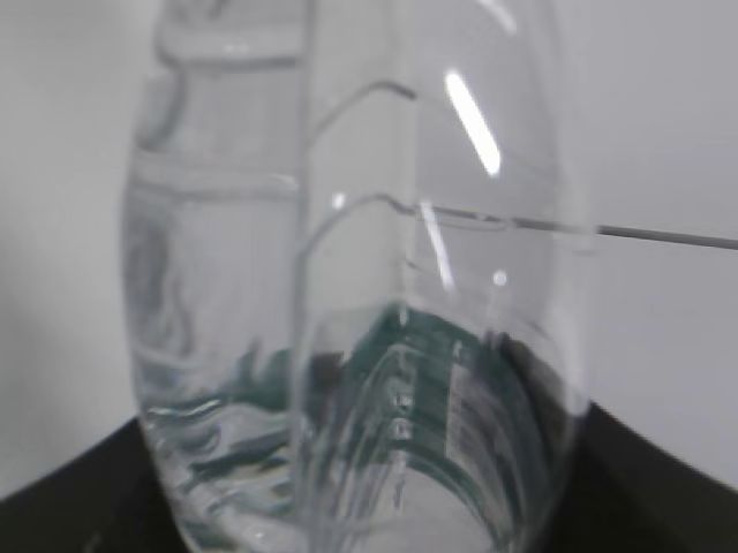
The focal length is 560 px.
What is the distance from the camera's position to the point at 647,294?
0.275m

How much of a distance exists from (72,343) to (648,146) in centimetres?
28.6

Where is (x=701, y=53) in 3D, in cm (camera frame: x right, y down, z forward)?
(15.9, -9.8, 27.5)

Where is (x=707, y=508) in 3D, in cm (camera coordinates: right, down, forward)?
(3.7, 2.8, 6.3)

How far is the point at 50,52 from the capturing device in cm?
23.0

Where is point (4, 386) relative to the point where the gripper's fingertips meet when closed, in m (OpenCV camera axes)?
(-0.138, 0.024, 0.095)

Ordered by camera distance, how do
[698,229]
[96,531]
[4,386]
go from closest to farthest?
[96,531] → [4,386] → [698,229]

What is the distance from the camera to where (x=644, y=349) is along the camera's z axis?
27.3 centimetres

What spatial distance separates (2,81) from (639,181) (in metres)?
0.279

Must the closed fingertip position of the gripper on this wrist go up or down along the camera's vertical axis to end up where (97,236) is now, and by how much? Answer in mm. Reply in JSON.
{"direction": "up", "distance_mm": 34}

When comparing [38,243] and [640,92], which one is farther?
[640,92]

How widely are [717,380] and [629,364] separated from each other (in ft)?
0.130

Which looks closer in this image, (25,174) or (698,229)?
(25,174)

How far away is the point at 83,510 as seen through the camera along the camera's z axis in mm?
65

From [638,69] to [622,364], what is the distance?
0.479 ft

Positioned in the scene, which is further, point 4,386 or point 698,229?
point 698,229

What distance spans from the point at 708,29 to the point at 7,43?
30.5cm

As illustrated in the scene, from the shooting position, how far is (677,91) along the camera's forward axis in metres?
0.279

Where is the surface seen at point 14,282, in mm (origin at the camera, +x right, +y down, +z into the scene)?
(-136, 10, 217)

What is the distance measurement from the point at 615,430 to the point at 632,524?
23mm

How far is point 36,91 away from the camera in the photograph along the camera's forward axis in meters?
0.224

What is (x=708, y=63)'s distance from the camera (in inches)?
10.81

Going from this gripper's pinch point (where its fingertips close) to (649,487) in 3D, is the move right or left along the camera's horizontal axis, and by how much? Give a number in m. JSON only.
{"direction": "right", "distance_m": 0.035}

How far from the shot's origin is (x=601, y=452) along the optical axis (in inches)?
3.04

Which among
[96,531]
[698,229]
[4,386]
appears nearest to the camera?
[96,531]

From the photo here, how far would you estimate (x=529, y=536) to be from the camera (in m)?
0.099

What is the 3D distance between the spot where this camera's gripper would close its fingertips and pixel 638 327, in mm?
201
